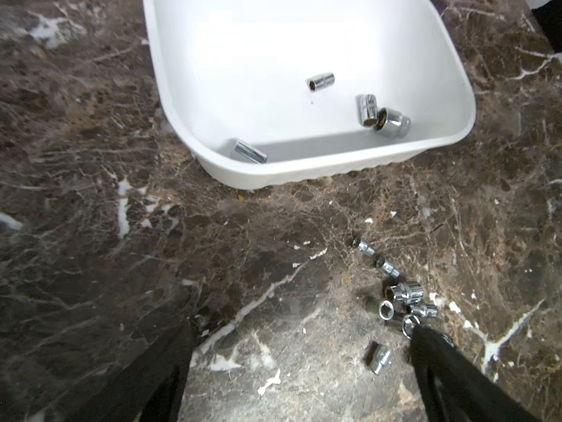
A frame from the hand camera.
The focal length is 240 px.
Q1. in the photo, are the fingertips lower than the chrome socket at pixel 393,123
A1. Yes.

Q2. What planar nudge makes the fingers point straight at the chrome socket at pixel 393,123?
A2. 8 cm to the right, 5 cm up.

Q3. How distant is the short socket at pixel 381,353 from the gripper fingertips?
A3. About 12 cm.

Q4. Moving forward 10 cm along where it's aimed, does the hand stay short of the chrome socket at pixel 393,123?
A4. Yes.

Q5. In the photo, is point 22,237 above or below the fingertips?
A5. Above.

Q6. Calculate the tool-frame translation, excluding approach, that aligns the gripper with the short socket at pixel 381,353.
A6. 6 cm to the right, 9 cm down.

